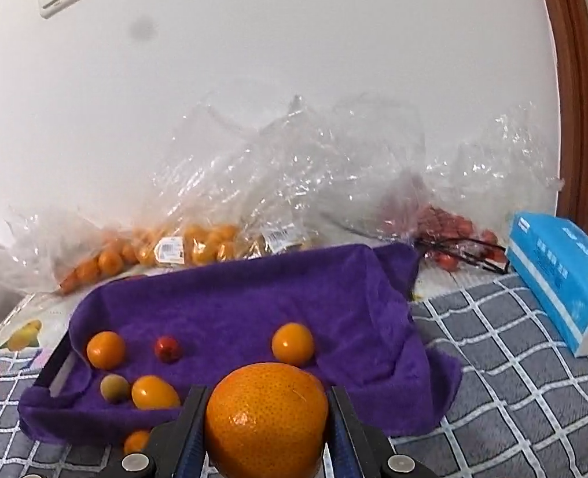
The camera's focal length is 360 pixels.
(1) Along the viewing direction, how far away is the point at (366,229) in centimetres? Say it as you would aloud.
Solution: Forty-one centimetres
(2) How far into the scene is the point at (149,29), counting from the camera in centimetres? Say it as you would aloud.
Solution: Forty-five centimetres
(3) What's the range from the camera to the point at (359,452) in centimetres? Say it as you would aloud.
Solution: Seven centimetres
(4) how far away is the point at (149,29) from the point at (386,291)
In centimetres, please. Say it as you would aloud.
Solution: Fifty centimetres
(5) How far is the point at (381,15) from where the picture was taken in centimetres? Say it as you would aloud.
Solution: Forty-three centimetres
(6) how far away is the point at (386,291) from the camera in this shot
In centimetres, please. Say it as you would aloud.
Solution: Thirty centimetres
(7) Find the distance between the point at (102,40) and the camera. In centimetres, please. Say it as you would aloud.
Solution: Forty-five centimetres
